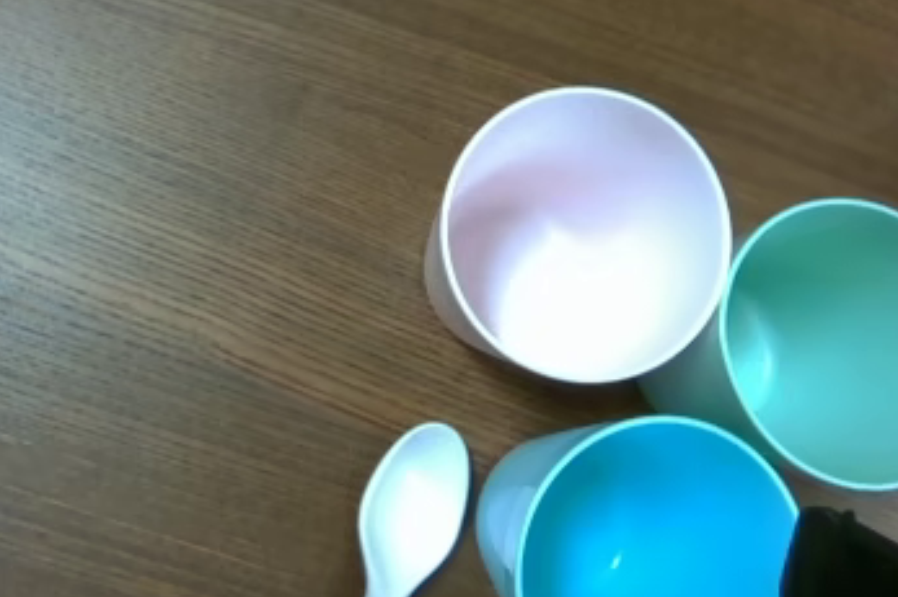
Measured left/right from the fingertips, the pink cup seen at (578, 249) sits 6.6 cm right.
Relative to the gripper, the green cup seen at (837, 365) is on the right.
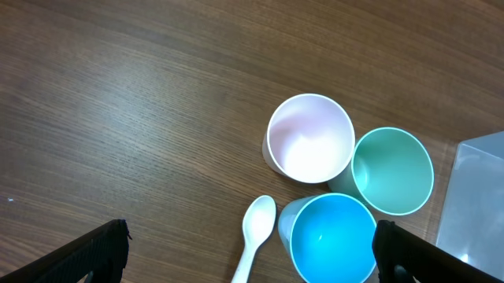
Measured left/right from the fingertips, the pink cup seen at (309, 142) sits 6.4 cm right.
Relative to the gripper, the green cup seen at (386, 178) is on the right.
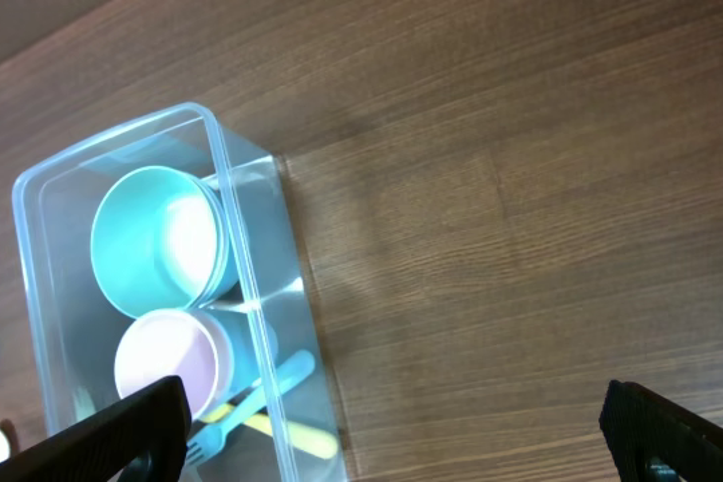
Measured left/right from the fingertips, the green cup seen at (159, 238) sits 21.9 cm left.
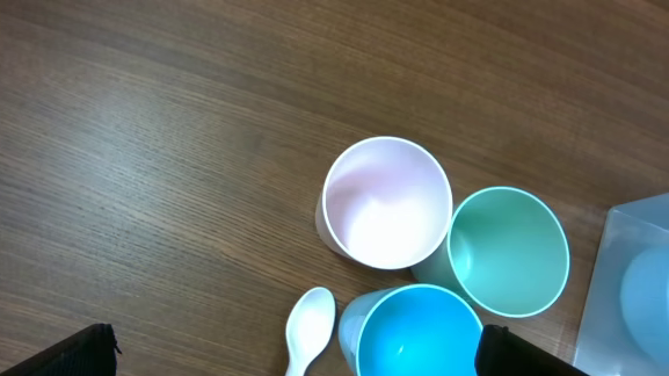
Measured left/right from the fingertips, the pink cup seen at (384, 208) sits 6.6 cm right.
